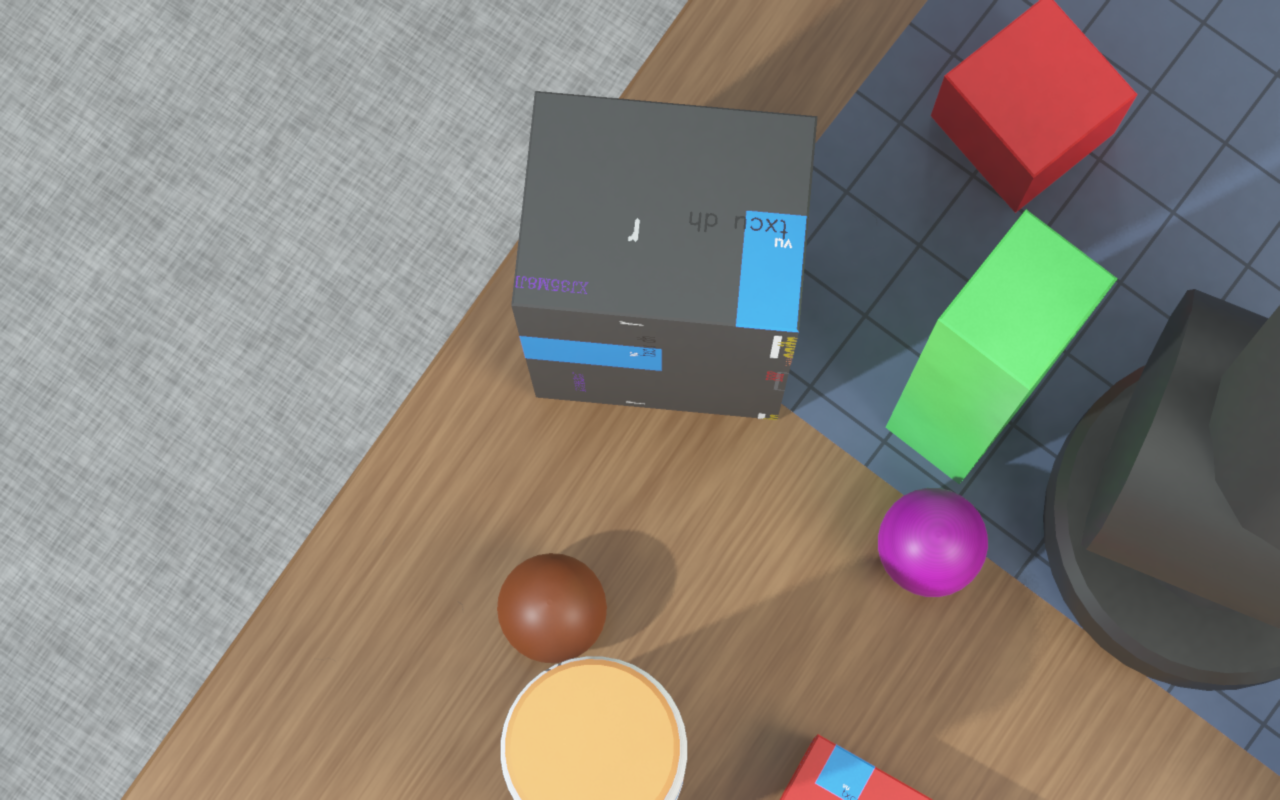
What's the range from the camera to the cube seen at (1031, 103)? (in mm) About 907 mm
Is the box seen at (996, 344) or is the ball seen at (932, 542) the farther one from the camera? The ball
Tell me how far it is between pixel (902, 331) and the box seen at (996, 344). (in mm) About 190 mm
Depth estimate for pixel (587, 394), please. (in mm) About 922 mm
